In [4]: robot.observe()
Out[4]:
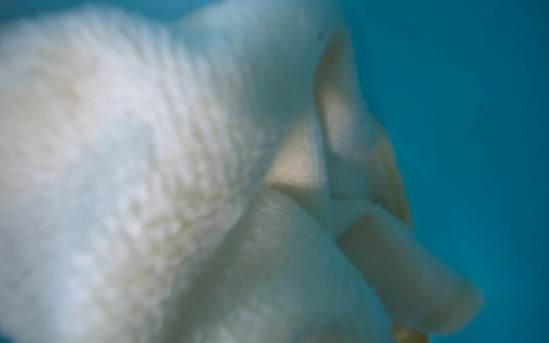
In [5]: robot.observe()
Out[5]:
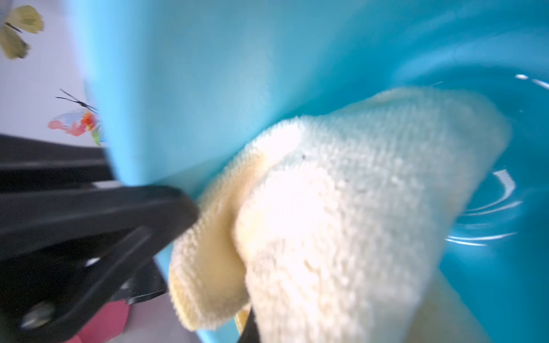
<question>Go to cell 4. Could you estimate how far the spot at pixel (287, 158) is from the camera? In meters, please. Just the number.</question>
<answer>0.072</answer>
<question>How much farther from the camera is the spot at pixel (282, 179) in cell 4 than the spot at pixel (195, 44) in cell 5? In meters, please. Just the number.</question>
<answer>0.023</answer>
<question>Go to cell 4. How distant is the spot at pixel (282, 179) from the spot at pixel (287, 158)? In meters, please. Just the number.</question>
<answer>0.007</answer>
